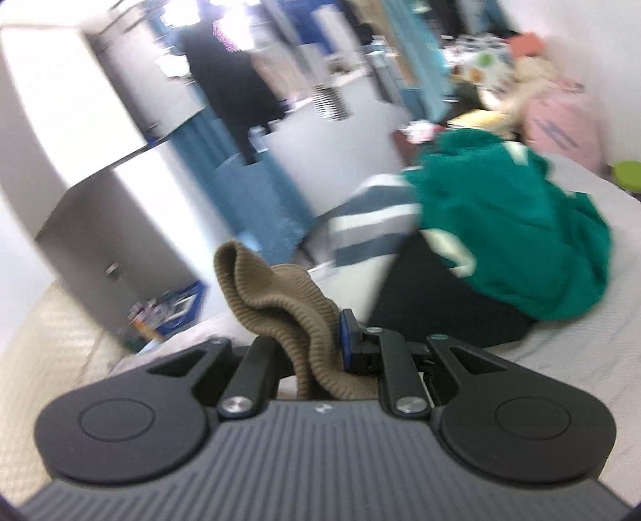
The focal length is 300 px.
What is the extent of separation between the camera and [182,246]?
159.7 cm

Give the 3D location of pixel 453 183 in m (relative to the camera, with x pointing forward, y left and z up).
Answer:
(0.413, -0.194, 0.109)

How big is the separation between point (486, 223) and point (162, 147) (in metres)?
2.136

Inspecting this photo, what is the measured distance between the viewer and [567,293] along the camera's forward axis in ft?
1.112

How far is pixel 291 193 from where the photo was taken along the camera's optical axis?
7.115 feet

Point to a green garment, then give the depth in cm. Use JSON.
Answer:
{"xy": [509, 229], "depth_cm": 35.1}

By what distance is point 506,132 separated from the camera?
1168 mm

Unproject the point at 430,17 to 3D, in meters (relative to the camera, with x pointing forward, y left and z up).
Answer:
(1.098, -0.547, 1.238)

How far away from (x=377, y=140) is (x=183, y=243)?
157.5 centimetres

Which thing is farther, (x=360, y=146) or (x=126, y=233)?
(x=360, y=146)

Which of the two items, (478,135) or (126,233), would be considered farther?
(126,233)

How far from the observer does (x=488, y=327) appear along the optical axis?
0.393 meters

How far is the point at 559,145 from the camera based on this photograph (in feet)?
3.275

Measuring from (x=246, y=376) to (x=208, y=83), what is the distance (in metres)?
1.358

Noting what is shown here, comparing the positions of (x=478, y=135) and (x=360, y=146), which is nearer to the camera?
(x=478, y=135)

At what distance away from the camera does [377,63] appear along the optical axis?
3.800ft

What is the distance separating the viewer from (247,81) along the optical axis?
107.8 centimetres

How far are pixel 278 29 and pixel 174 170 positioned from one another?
1.196 meters
